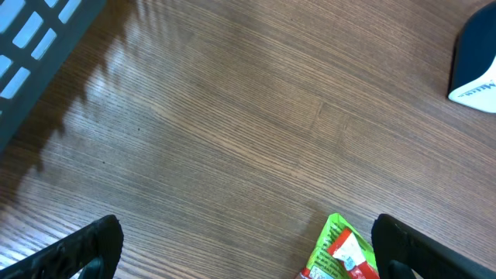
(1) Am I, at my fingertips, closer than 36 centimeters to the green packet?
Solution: Yes
